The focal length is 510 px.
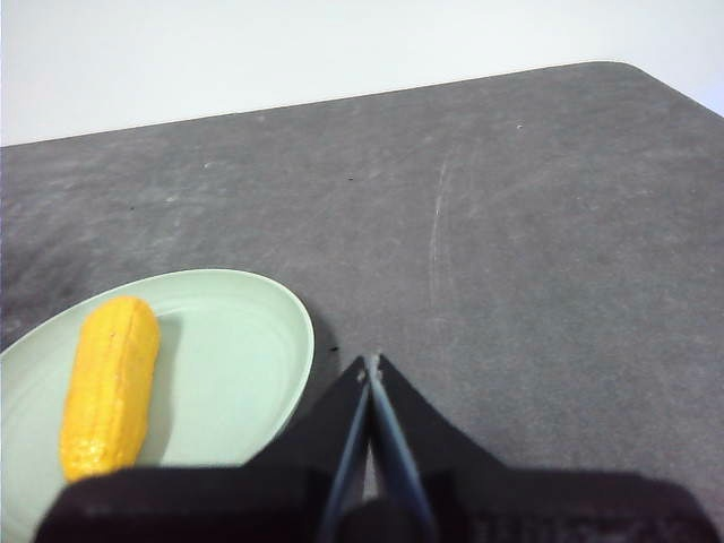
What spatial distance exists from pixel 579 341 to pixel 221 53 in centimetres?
64.4

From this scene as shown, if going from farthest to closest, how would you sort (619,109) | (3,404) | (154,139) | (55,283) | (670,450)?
(154,139) > (619,109) > (55,283) > (3,404) > (670,450)

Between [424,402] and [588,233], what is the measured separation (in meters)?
0.315

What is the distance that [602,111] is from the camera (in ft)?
1.862

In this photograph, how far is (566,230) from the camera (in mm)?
384

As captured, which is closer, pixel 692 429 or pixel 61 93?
pixel 692 429

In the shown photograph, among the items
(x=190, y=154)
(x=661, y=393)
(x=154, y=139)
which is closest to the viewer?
(x=661, y=393)

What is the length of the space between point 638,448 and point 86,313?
13.19 inches

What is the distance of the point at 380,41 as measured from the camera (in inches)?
28.16

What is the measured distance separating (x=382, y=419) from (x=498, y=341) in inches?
8.18

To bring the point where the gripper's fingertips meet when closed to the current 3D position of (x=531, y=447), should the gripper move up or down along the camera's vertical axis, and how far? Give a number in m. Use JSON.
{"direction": "down", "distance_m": 0.057}

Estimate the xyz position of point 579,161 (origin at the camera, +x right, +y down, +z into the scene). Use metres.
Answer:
(0.193, -0.101, 0.475)

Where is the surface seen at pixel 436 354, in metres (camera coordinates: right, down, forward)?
(0.038, 0.049, 0.296)

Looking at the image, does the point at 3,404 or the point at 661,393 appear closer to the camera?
the point at 661,393

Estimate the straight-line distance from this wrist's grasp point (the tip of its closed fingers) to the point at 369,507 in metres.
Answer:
0.055

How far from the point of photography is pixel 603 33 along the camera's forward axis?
710 mm

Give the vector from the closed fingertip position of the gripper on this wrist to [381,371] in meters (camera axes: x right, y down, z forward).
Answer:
(0.003, -0.002, -0.016)

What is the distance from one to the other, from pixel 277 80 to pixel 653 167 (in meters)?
0.519

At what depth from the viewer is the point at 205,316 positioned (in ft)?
1.137

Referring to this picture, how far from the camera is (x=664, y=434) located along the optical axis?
23.5cm

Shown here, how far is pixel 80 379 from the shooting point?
26.1 centimetres

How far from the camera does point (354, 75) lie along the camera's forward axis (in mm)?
741

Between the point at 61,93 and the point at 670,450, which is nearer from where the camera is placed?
the point at 670,450

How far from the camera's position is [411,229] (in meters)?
0.417

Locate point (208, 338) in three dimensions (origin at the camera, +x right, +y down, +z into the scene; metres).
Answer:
(-0.105, 0.044, 0.329)

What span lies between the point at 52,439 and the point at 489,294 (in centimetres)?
26.8

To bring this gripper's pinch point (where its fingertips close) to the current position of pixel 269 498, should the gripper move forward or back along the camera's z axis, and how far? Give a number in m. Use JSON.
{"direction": "back", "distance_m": 0.080}
